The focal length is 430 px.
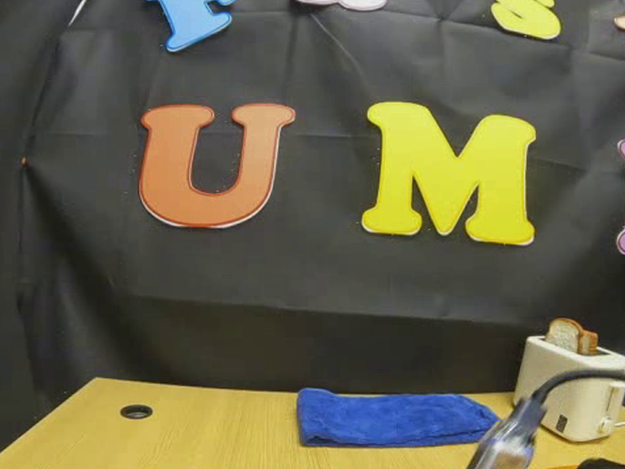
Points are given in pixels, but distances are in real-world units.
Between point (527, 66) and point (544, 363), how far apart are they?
717 millimetres

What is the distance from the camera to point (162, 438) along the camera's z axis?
0.495m

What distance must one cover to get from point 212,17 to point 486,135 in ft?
2.283

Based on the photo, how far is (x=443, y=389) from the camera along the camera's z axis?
2.351 ft

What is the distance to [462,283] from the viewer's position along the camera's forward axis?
72.9 centimetres

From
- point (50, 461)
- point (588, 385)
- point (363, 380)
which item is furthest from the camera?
point (363, 380)

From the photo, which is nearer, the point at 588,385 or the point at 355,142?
the point at 588,385

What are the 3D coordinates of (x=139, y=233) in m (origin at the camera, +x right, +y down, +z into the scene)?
(-0.333, -0.013, 0.770)

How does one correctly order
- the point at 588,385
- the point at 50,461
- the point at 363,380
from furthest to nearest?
the point at 363,380, the point at 588,385, the point at 50,461

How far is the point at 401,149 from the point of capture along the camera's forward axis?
0.781m

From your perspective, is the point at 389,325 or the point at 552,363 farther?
the point at 389,325

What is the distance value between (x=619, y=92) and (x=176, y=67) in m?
1.029

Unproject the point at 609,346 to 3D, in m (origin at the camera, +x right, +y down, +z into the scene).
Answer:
(0.635, 0.230, 0.698)

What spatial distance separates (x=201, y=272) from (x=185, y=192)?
0.596ft

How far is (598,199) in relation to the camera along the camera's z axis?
725mm

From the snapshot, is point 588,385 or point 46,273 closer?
point 588,385

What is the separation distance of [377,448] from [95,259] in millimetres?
649

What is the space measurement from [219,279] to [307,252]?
6.66 inches

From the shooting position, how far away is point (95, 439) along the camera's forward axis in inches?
18.05

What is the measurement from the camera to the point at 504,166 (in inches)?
29.84

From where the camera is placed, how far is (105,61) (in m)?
0.842

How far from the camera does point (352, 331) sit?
725 mm

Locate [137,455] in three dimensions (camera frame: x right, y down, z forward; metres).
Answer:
(-0.230, 0.311, 0.434)
